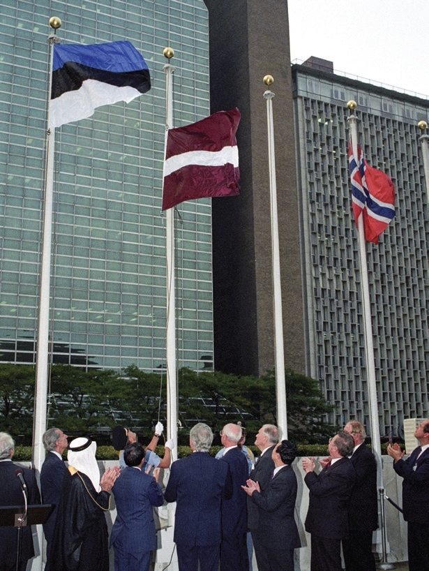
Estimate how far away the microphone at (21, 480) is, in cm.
887.9
